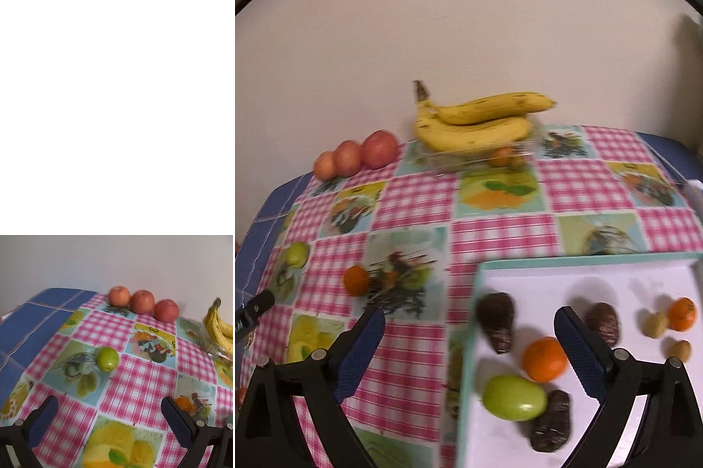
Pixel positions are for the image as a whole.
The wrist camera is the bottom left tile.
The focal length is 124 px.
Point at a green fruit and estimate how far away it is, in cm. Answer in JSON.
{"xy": [107, 359], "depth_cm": 20.9}
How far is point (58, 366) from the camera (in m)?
0.233
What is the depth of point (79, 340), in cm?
27.4
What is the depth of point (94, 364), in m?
0.240
